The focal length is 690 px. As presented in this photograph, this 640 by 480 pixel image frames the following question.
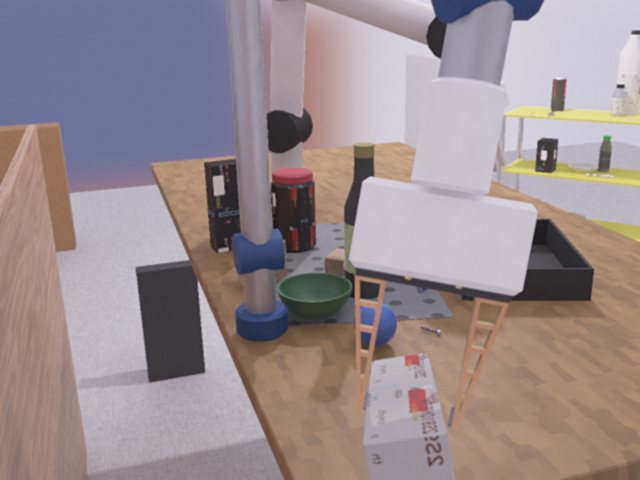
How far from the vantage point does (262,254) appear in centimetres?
88.9

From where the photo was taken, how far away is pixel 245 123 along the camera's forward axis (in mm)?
844

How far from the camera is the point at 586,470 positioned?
658mm

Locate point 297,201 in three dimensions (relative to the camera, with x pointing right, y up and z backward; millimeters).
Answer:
(-39, 67, -1210)

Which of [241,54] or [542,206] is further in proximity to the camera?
[542,206]

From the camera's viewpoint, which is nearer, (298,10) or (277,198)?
(277,198)

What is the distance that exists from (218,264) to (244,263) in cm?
33.0

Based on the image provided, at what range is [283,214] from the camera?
1220 millimetres

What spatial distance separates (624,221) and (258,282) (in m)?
4.008

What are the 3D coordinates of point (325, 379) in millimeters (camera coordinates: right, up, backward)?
(7, -167, -828)

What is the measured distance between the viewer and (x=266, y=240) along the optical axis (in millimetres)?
893

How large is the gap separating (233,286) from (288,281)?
12.7cm

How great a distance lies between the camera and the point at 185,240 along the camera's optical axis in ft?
4.383

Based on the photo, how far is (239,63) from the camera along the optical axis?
2.700 feet

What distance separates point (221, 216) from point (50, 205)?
10.048 feet

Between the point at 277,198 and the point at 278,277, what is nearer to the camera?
the point at 278,277

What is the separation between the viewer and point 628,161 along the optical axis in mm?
5954
